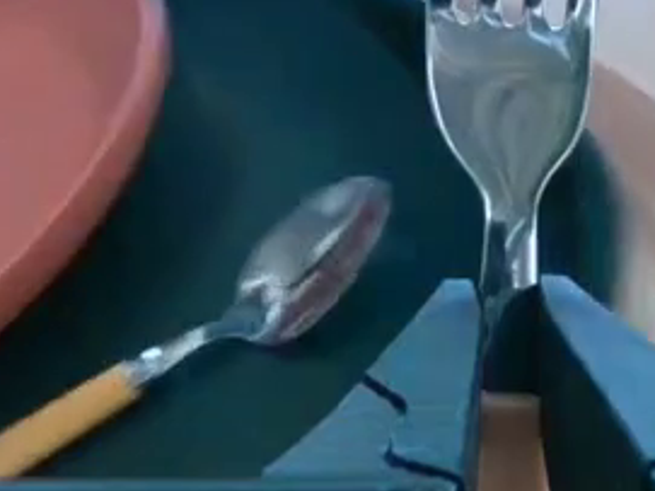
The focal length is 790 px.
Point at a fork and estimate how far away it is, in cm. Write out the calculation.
Location: (508, 66)
Edges: (426, 20), (589, 34)
Size in pixels = √((589 - 426)² + (34 - 20)²) = 164 px
Actual size ≈ 2.3 cm
Distance = focal length × actual size / size in pixels = 790 × 2.3 / 164 = 11.1 cm
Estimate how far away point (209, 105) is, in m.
0.34
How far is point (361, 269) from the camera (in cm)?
25.2
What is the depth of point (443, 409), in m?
0.07
